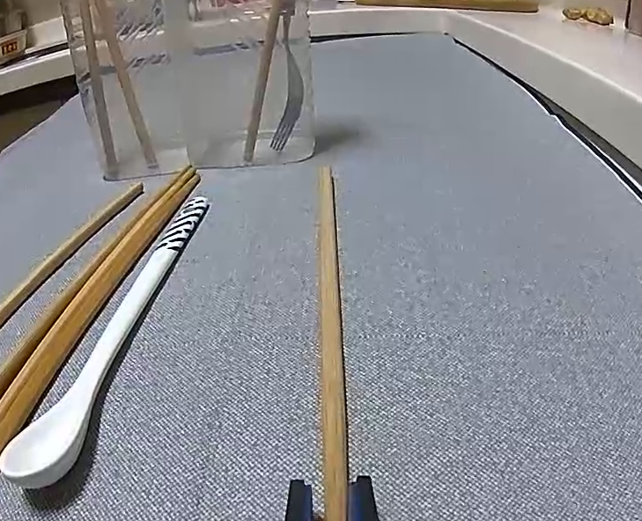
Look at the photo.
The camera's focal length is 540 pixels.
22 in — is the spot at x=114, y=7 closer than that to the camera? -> yes
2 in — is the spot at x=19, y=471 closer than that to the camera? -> no
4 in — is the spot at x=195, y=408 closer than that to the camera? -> no
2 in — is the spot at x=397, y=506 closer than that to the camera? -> no
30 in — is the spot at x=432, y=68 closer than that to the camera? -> yes
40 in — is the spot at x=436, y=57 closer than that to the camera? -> yes
